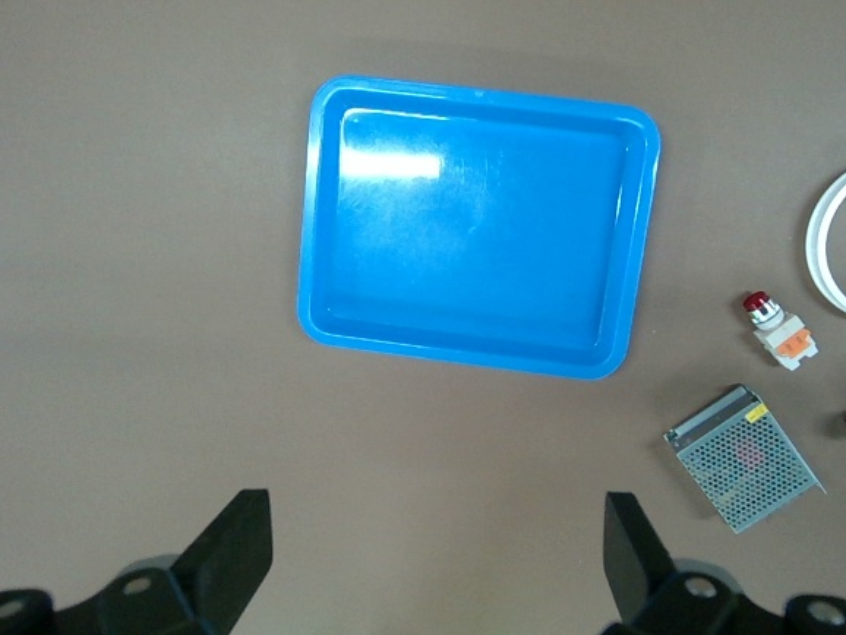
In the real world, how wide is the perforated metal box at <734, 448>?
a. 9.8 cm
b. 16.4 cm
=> a
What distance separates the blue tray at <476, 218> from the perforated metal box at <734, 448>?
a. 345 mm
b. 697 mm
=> a
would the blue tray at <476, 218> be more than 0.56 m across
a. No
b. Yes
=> a
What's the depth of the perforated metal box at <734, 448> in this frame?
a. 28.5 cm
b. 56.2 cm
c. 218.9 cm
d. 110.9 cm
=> b
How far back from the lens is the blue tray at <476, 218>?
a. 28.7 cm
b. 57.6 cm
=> b
